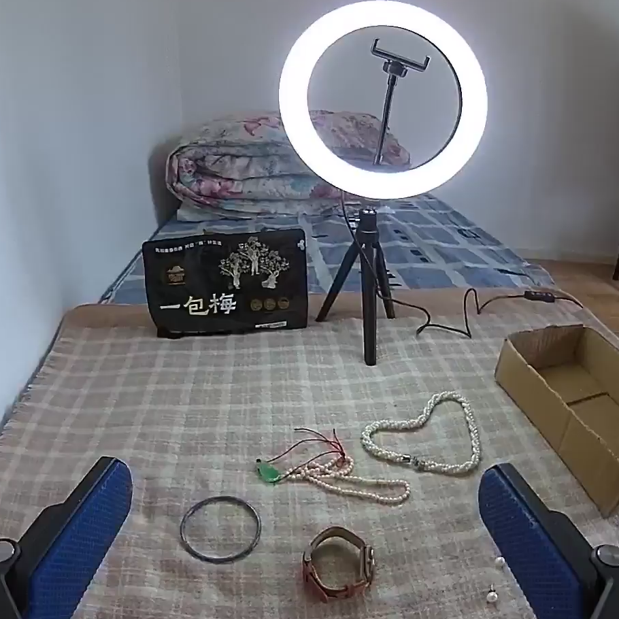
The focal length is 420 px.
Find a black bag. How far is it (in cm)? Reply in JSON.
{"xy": [207, 281], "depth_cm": 59.0}
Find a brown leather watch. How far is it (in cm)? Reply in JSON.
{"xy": [366, 570], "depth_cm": 28.8}
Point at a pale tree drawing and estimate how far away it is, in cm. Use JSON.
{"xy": [271, 263], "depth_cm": 59.3}
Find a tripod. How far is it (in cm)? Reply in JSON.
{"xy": [366, 245], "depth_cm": 55.2}
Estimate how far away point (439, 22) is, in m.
0.366
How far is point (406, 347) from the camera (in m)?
0.588
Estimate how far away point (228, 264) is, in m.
0.586
